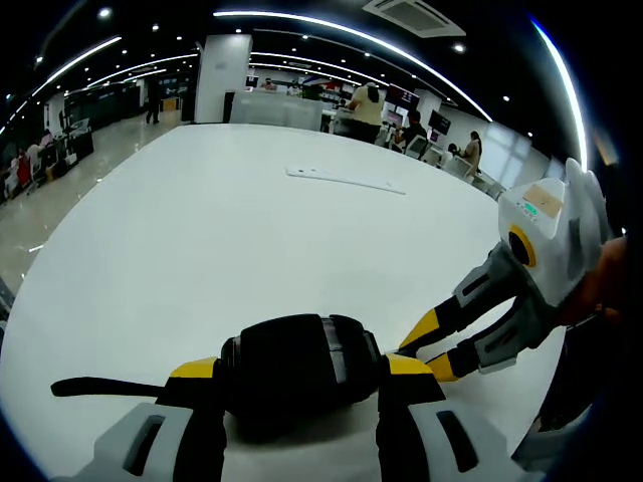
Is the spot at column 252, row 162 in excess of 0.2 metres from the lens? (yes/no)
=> yes
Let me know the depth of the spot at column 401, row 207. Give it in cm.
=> Approximately 40.4 centimetres.
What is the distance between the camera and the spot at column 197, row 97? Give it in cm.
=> Estimated at 349.2 centimetres.
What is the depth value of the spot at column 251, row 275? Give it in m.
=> Looks like 0.205 metres.
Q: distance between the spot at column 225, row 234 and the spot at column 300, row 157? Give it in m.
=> 0.352 metres or so.
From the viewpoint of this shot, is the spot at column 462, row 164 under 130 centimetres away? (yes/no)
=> no
